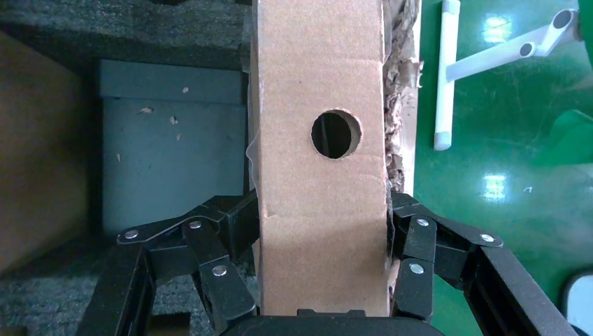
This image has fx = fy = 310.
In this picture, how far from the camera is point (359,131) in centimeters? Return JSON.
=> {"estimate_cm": 12}
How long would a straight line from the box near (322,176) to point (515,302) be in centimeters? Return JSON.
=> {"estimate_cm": 7}
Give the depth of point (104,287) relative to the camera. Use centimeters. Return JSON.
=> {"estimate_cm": 8}
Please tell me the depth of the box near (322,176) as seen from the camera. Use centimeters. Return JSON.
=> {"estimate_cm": 12}
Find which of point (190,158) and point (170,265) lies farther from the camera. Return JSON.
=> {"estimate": "point (190,158)"}
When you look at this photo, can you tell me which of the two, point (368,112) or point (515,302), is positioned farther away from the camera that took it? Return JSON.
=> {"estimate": "point (368,112)"}
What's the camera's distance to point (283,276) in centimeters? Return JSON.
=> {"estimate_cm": 12}
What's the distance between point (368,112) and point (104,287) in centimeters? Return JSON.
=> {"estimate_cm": 10}
